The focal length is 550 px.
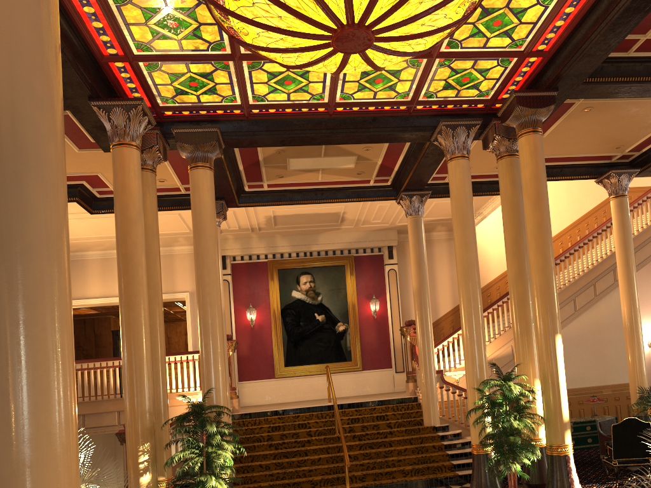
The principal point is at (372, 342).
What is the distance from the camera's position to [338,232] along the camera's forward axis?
1606 cm

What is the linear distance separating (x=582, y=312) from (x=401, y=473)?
6.56 meters

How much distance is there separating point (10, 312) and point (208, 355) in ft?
18.4

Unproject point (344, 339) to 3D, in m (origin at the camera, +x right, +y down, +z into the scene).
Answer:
(-0.71, -0.08, 16.30)

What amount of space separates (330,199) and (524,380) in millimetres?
6007

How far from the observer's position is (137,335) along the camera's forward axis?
6.99 m

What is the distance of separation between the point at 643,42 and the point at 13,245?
8018 millimetres

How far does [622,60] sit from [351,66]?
3991mm

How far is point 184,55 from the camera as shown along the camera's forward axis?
670 cm

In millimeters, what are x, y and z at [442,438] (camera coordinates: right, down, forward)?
(1502, 1943, 11147)

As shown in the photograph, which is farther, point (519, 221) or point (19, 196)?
point (519, 221)

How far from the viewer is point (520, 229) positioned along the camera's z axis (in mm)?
8637

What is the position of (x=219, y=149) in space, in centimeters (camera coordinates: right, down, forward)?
(-226, -286, 820)

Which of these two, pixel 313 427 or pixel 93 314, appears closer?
pixel 313 427

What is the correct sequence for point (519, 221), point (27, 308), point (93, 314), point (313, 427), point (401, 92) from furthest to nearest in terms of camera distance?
point (93, 314) > point (313, 427) > point (519, 221) > point (401, 92) > point (27, 308)

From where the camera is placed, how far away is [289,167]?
10.6 meters

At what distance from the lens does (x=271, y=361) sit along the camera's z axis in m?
16.0

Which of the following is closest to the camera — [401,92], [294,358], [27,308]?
[27,308]

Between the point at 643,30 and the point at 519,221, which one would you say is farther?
the point at 519,221

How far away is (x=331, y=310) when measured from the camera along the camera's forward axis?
1631 cm

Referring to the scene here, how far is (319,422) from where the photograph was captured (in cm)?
1171

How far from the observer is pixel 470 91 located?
8238mm

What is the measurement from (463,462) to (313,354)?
7027 mm
